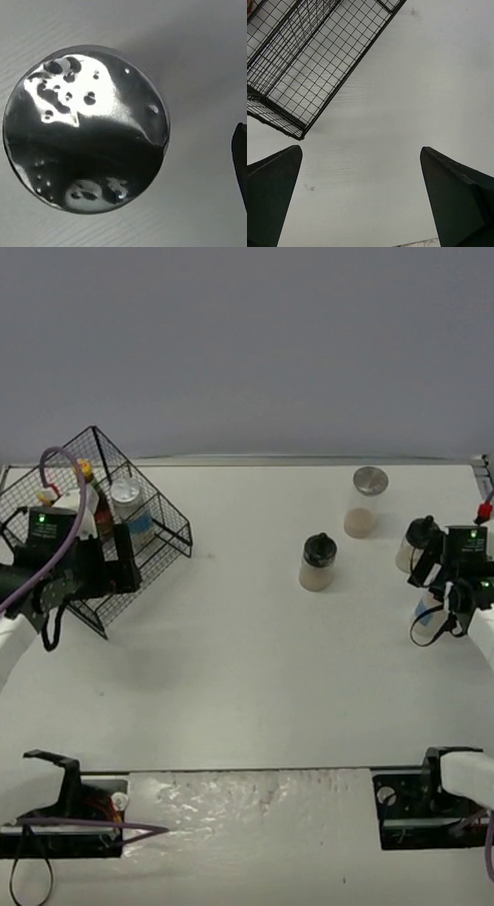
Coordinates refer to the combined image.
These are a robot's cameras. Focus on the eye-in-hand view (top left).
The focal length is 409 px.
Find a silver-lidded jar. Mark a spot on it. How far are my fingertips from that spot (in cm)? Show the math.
Where the fingertips would meet: pixel (108, 131), depth ≈ 14.9 cm
Silver-lidded jar: pixel (86, 127), depth ≈ 13.4 cm
Forward = object depth - fingertip depth = 13.4 - 14.9 = -1.5 cm
Right of the fingertips ≈ -0.7 cm
Down from the fingertips ≈ -0.4 cm
Distance = √(forward² + right² + down²) = √((-1.5)² + (-0.7)² + (-0.4)²) = 1.7 cm
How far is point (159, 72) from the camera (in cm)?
28.2
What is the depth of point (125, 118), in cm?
13.3
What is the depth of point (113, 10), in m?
0.282
